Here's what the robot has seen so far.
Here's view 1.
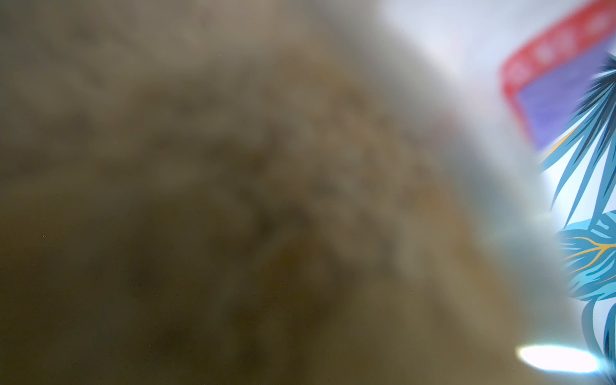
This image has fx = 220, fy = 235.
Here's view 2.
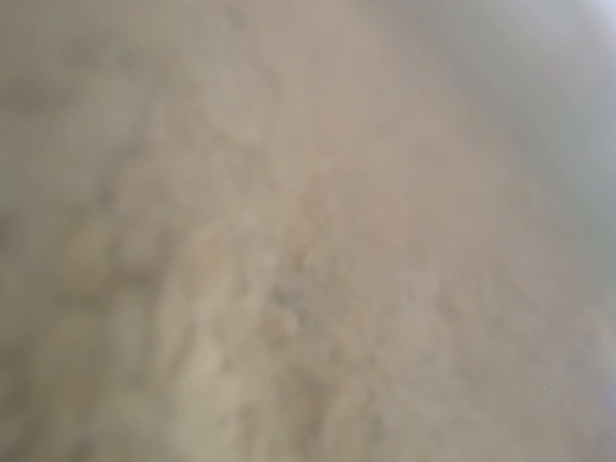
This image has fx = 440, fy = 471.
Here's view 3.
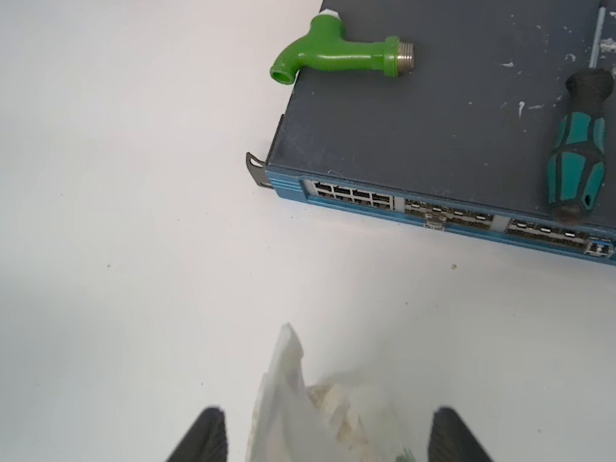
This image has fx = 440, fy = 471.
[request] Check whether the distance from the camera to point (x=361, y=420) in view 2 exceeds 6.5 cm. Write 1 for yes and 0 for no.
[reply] 1
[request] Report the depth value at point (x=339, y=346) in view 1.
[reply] Somewhere near 5.9 cm.
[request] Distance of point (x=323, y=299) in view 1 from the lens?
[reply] It's about 6.0 cm away.
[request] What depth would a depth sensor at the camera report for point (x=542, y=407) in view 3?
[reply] I'd say 26.8 cm.
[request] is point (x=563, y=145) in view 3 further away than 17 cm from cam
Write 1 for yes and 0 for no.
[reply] 1
